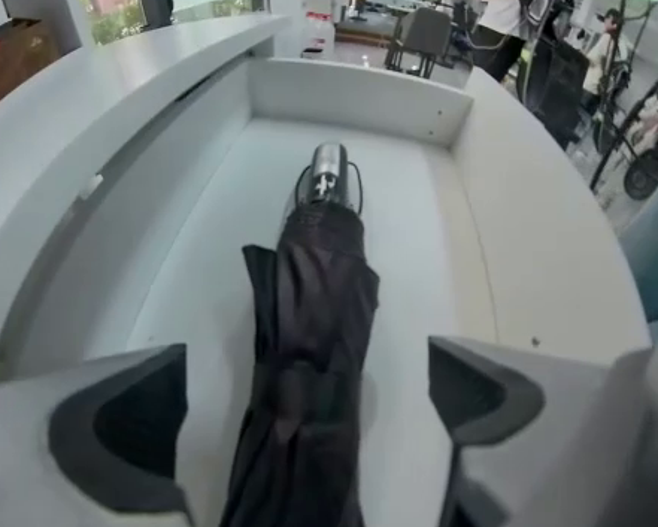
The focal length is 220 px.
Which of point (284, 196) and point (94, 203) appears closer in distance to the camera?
point (94, 203)

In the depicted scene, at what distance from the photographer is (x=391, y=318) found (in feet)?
0.531

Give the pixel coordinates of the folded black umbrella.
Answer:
(317, 305)

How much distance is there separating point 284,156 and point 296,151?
15mm

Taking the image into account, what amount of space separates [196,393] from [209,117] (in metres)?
0.229

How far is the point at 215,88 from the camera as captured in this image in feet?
0.516

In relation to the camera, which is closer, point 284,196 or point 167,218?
point 167,218

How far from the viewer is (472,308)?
172 mm

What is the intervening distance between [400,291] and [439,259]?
51 mm

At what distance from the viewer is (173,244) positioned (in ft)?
0.541

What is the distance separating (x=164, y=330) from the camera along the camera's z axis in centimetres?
13.5

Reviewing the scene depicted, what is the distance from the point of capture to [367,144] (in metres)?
0.247

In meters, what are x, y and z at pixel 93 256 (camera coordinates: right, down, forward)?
(-0.134, 0.000, 0.089)

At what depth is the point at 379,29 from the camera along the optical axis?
7.501 feet

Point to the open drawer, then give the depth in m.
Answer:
(357,105), 0.233 m

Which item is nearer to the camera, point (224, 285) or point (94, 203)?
point (94, 203)

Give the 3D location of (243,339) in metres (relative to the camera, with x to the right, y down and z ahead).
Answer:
(-0.056, 0.052, 0.142)

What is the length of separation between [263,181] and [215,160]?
5.8 cm

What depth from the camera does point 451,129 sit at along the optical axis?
9.47 inches
